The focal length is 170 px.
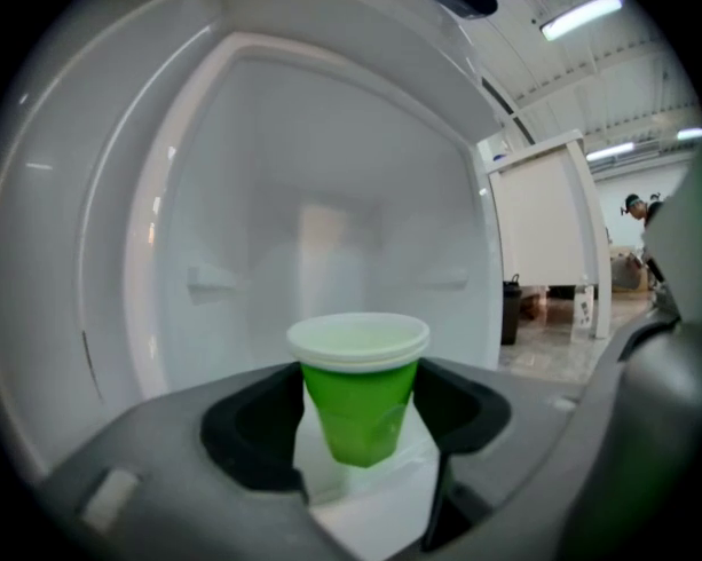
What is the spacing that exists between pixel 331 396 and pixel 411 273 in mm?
190

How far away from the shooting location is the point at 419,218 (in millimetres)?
216

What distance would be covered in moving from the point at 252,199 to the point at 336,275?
5.73 inches

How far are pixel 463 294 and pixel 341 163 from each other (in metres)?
0.219

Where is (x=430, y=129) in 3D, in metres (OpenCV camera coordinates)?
(0.082, -0.157, 0.135)

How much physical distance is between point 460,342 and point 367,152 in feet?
0.823

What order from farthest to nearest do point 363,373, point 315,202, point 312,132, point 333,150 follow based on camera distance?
point 315,202, point 333,150, point 312,132, point 363,373

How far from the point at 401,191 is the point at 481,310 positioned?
19.6 centimetres

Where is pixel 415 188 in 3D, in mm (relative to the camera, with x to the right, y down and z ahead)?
(90, -129, 216)

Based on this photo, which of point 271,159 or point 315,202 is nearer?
point 271,159

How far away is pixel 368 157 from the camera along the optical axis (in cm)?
19.0

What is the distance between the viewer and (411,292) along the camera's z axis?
0.762 ft

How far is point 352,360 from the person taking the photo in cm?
7.3

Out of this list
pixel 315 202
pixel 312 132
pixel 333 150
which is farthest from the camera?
pixel 315 202

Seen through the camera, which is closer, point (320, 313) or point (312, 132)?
point (312, 132)

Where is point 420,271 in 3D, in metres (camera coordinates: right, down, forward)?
(0.092, -0.011, 0.219)

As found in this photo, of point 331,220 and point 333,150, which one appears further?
point 331,220

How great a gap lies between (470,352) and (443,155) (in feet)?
0.753

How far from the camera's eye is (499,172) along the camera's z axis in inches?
24.27

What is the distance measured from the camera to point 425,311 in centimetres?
21.4

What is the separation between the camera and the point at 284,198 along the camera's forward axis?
204 mm

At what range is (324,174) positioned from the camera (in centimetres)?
21.3

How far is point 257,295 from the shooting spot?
0.616 ft
